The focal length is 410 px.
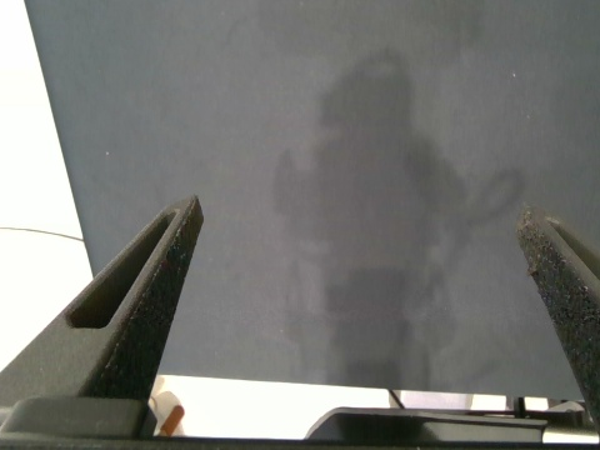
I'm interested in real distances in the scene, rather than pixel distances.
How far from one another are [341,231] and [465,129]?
4.38 inches

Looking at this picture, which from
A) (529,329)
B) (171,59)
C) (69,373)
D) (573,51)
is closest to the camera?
(69,373)

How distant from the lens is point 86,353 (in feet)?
0.238

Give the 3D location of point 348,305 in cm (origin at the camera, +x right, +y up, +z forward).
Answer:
(3.9, -6.4, 32.1)

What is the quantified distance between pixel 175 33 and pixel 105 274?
0.232 metres

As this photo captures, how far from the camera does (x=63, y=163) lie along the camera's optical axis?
32.0cm

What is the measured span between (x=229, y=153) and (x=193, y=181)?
37 mm

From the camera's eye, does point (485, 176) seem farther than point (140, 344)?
Yes

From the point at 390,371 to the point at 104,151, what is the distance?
28.5 cm

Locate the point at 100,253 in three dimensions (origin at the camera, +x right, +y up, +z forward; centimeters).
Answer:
(-16.3, -2.3, 34.2)

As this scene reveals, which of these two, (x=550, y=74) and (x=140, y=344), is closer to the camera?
(x=140, y=344)

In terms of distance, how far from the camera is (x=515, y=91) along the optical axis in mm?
249

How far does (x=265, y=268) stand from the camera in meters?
0.322

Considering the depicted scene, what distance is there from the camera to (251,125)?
0.938ft

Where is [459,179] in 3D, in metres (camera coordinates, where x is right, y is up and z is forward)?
(0.110, 0.032, 0.273)

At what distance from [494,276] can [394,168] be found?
11.2cm

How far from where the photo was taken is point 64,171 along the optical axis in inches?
12.70

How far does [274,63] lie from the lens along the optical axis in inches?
10.61

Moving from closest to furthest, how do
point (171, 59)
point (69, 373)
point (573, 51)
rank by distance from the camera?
point (69, 373)
point (573, 51)
point (171, 59)

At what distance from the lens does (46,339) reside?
0.075 m

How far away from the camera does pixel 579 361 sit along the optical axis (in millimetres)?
89

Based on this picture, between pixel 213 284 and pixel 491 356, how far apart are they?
232 millimetres

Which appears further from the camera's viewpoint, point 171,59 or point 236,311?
point 236,311
